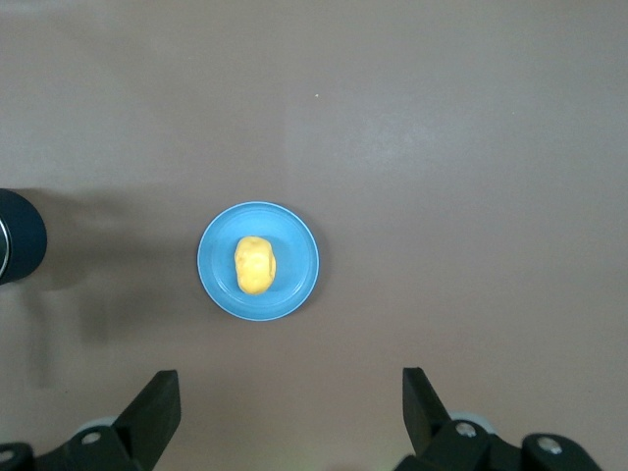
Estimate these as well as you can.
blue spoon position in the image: not in view
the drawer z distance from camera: drawer not visible
